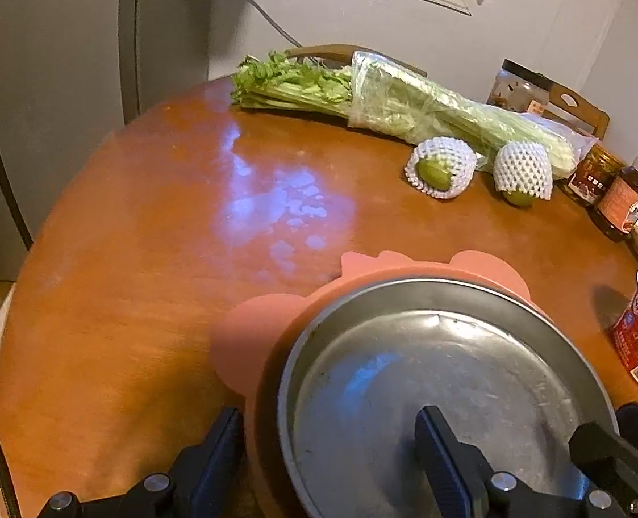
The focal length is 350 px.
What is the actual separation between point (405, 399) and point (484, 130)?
30.2 centimetres

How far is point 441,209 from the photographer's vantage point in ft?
0.918

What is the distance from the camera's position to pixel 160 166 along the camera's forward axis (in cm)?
26.8

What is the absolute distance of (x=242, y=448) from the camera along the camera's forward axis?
100 millimetres

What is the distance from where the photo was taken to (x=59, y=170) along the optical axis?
0.713m

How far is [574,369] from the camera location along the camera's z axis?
0.408ft

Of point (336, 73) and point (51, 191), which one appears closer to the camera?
point (336, 73)

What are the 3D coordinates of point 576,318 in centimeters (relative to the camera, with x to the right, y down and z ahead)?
(20.1, 3.7, 21.5)

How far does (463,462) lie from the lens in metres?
0.074

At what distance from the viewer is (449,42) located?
3.583ft

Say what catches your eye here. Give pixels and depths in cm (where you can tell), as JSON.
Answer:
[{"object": "pink plate", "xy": [274, 323], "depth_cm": 13.2}, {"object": "metal plate", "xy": [450, 411]}, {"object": "round bench", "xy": [154, 243], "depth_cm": 20.0}, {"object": "celery", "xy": [393, 101], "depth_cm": 33.0}]

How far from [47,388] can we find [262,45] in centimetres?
133.0

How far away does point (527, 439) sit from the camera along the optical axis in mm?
111

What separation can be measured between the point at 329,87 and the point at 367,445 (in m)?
0.335

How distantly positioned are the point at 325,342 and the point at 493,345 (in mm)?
82

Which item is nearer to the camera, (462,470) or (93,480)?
(462,470)

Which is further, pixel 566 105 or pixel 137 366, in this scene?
pixel 566 105

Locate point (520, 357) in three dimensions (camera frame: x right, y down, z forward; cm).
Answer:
(9.6, 4.3, 14.0)
